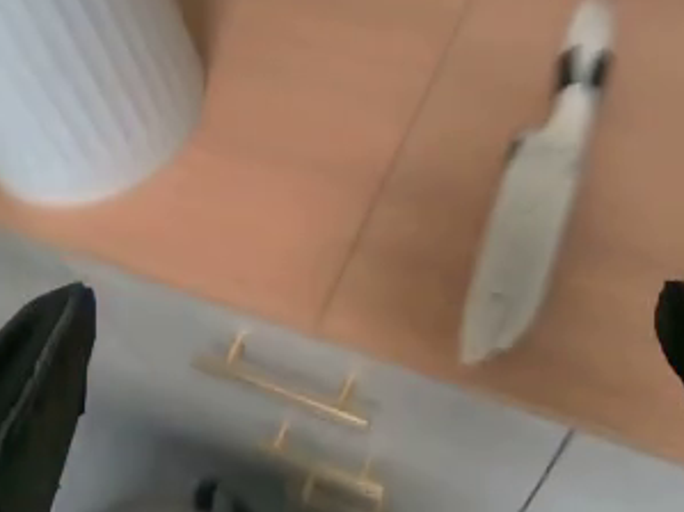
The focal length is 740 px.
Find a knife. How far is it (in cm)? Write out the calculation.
Position in the image: (536, 218)
Opposite edges: (504, 172), (574, 193)
Size in the image = √((574 − 504)² + (193 − 172)²) = 73 px
Real size ≈ 4.2 cm
Depth = focal length × real size / size in the image = 740 × 4.2 / 73 = 42.6 cm
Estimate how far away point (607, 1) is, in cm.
49.1
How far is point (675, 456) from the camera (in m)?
0.368
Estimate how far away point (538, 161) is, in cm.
44.0
